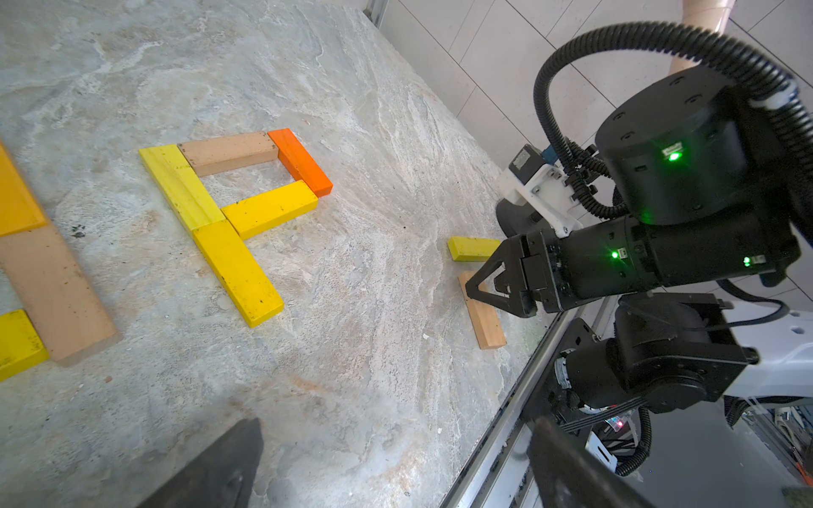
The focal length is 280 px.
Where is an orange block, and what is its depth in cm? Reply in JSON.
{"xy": [303, 168], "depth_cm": 31.9}
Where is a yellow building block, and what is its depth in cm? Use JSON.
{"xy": [196, 208], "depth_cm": 24.4}
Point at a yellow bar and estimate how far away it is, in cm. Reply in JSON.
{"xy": [470, 249], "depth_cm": 38.1}
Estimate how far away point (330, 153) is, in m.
0.369
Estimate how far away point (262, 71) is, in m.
0.390
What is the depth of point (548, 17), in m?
0.498
